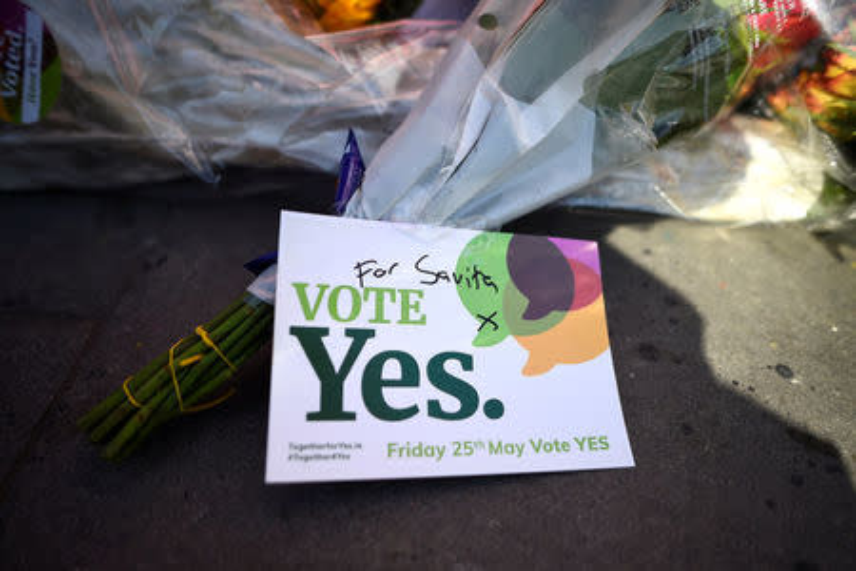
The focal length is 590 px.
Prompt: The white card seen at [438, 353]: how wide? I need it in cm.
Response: 14.9

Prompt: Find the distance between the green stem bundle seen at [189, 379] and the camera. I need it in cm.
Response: 24.7

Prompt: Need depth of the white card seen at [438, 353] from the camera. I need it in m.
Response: 0.257

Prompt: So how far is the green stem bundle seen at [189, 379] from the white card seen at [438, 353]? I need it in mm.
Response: 106

